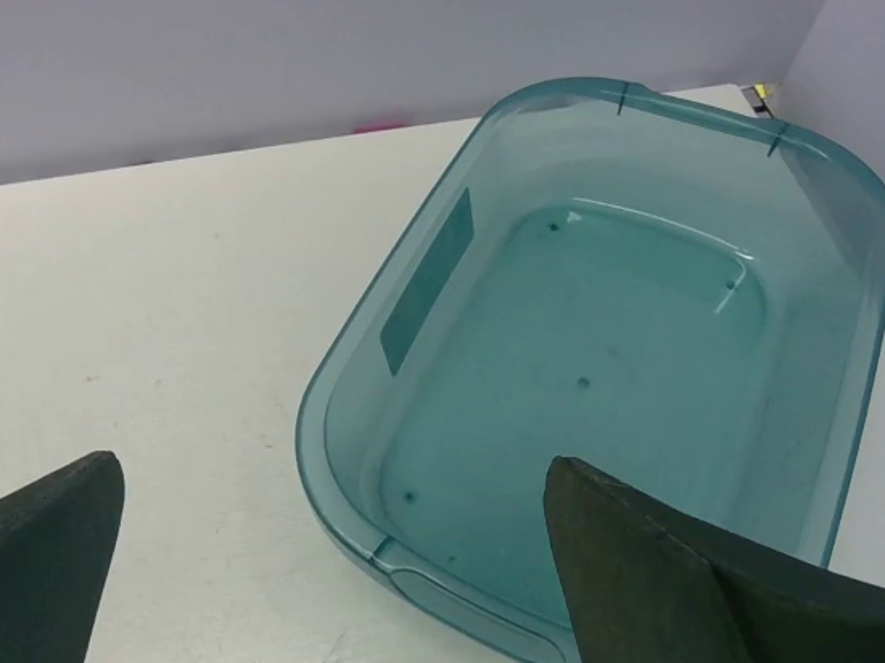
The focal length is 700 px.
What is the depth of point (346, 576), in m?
0.40
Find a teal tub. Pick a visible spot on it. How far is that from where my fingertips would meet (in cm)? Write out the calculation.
Where the fingertips would meet: at (331, 471), depth ≈ 14.9 cm
Teal tub: at (361, 370), depth ≈ 38.9 cm
Forward = object depth − fingertip depth = 38.9 − 14.9 = 24.0 cm
Right of the fingertips ≈ 1.2 cm
Down from the fingertips ≈ -2.6 cm
Total distance = √(forward² + right² + down²) = √(24.0² + 1.2² + (-2.6)²) = 24.2 cm
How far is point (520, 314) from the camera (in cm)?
47.6
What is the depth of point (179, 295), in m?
0.51
